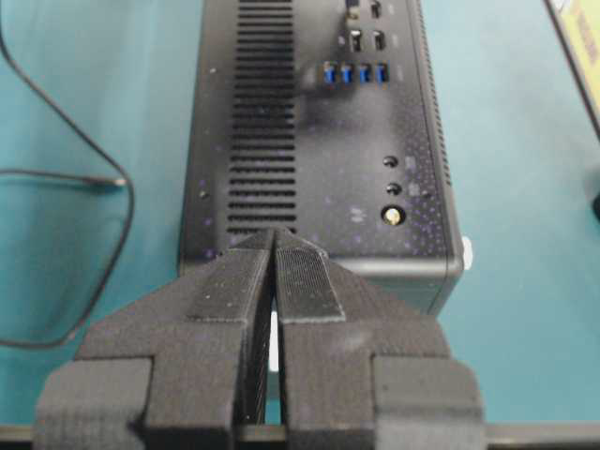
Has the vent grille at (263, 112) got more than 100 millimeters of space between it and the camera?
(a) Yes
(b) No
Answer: a
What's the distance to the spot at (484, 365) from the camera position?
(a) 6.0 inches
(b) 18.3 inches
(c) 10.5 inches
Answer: b
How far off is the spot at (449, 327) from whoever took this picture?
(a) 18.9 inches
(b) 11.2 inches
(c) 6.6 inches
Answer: a
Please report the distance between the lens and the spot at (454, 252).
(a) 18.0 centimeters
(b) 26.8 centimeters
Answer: b
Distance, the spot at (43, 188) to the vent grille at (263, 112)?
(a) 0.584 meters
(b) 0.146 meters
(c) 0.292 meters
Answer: c
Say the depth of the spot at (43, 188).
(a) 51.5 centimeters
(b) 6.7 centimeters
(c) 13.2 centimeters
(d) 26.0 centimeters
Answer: a
